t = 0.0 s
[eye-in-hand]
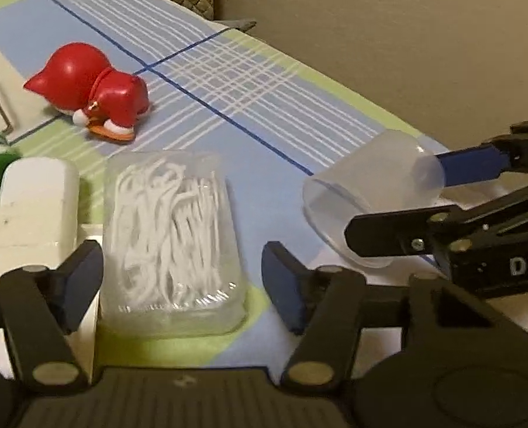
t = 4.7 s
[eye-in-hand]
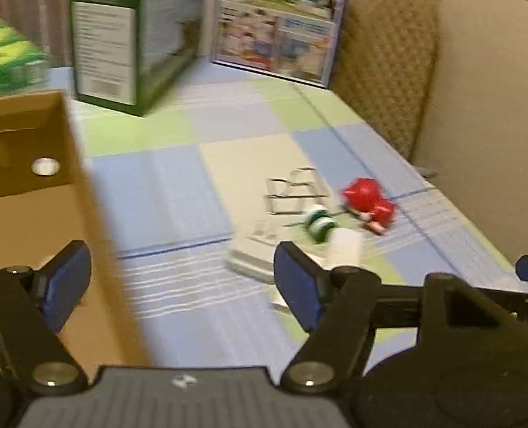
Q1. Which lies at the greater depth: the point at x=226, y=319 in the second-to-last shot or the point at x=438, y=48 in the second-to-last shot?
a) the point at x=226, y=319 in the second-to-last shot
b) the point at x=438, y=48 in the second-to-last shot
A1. b

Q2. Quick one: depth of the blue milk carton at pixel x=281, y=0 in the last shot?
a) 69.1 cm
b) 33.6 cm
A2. a

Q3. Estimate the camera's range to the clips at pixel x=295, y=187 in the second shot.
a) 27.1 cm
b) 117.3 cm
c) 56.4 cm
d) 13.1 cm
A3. c

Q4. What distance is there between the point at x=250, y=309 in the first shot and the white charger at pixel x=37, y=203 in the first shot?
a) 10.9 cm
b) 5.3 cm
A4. a

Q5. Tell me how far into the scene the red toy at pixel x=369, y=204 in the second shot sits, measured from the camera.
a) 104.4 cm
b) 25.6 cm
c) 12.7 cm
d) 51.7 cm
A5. d

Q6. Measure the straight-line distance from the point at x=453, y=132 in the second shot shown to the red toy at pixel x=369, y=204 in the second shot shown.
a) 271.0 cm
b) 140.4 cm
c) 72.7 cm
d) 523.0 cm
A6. c

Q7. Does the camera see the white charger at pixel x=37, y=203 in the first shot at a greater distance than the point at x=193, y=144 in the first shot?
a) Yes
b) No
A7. b

